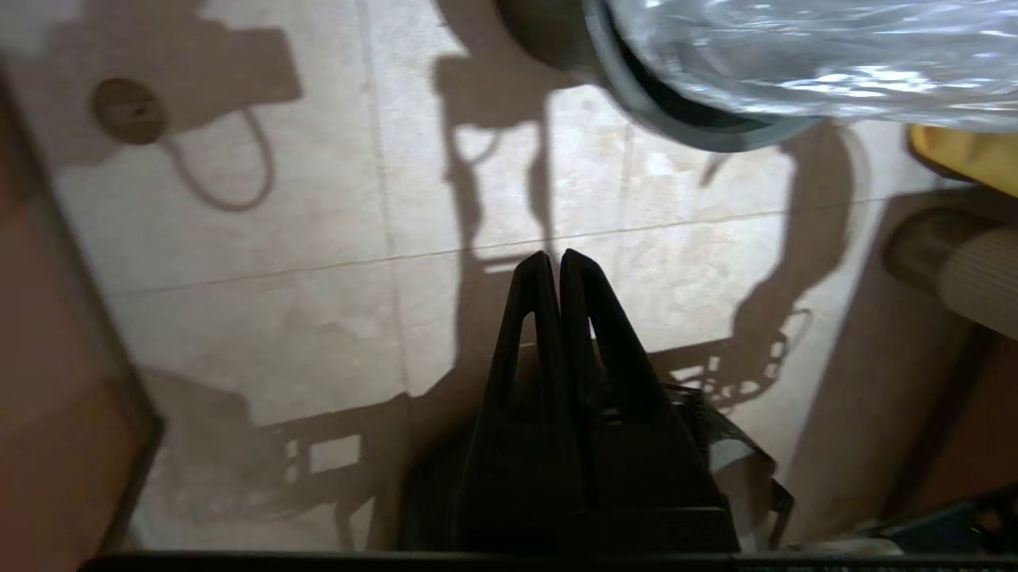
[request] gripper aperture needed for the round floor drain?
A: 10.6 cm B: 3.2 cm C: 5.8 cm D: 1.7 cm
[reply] C
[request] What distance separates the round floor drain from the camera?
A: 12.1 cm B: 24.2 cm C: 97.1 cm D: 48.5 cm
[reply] D
